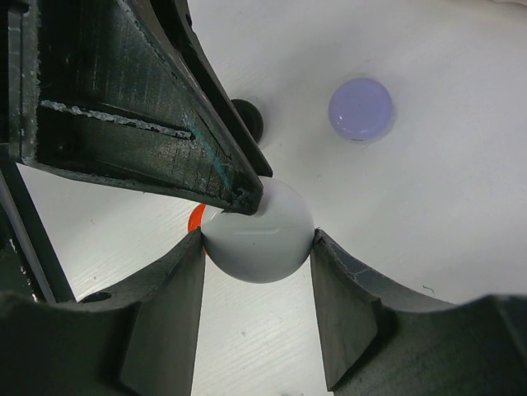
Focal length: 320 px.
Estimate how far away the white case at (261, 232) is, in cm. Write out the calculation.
Real span: about 4.6 cm
Opposite edges: (209, 256), (308, 211)
Apparent span = sqrt((308 - 209)^2 + (256 - 211)^2) = 109 px
Depth = focal length * real span / apparent span = 320 * 4.6 / 109 = 13.5 cm
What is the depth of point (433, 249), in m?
0.248
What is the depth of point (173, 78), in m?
0.103
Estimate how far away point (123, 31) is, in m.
0.098
